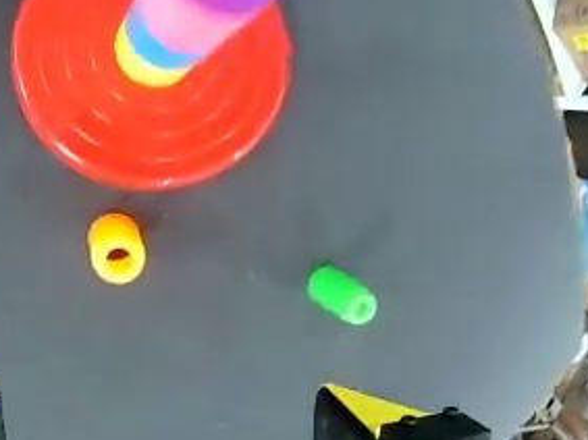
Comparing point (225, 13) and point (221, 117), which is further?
point (221, 117)

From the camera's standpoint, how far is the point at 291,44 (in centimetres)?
28.9

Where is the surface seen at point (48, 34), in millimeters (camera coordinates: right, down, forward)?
(-129, -107, 201)

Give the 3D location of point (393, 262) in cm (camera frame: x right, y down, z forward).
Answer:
(8.4, 3.4, 36.0)

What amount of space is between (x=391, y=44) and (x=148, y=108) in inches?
7.89

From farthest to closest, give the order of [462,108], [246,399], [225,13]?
[462,108] → [246,399] → [225,13]

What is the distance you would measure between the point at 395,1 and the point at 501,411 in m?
0.502

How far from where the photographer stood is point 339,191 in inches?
12.78

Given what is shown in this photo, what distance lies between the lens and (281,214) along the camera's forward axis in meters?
0.307

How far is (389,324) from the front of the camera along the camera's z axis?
14.65 inches

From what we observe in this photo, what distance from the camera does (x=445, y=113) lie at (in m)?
0.359

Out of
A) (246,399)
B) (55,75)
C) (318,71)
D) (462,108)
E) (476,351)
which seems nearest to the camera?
(55,75)

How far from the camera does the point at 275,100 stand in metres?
0.267

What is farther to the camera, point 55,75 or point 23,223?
point 23,223

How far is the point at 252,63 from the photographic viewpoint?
0.838 feet

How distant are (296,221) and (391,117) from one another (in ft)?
0.373

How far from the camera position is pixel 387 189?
0.344 m

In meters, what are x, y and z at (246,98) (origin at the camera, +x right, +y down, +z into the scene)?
(-0.027, -0.073, 0.258)

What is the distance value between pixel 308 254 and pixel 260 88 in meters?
0.125

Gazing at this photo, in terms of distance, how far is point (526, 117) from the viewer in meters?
0.413

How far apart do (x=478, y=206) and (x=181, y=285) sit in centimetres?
28.3

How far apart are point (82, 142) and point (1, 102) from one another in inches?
2.46

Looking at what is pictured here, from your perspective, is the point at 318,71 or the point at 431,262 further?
the point at 431,262
